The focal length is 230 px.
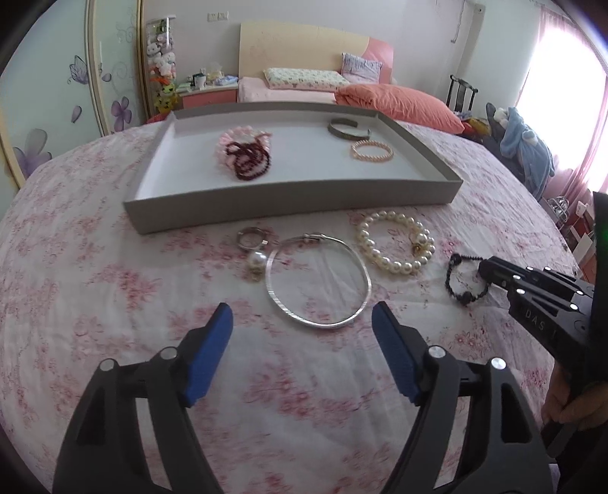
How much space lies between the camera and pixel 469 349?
0.418ft

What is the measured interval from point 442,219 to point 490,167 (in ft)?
1.193

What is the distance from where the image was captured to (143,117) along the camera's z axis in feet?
4.851

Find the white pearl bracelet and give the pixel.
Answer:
(395, 240)

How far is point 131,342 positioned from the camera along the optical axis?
10.5 centimetres

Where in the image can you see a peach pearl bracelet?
(371, 152)

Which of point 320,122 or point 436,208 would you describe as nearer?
point 436,208

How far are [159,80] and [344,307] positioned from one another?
214.1cm

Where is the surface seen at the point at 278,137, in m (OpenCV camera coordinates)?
(-0.031, -0.140, 0.271)

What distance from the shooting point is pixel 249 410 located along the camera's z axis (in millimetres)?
97

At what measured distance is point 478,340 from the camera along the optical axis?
5.19 inches

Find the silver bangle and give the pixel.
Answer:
(319,279)

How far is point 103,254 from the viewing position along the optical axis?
139 millimetres

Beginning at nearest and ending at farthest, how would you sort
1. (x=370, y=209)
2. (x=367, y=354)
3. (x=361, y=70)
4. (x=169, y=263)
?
(x=367, y=354) → (x=169, y=263) → (x=370, y=209) → (x=361, y=70)

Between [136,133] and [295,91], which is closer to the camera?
[136,133]

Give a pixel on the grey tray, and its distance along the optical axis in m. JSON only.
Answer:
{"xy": [265, 199], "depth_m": 0.165}

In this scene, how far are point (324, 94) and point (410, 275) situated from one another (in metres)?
1.685

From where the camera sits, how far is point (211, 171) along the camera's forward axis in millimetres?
213

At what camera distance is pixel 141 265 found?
0.458ft

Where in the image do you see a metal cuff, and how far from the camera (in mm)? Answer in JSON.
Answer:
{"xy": [348, 129], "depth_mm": 318}

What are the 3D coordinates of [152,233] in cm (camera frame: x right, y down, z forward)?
(-12.1, -1.2, 15.9)

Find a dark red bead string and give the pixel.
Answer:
(248, 158)

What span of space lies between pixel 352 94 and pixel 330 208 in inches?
52.36
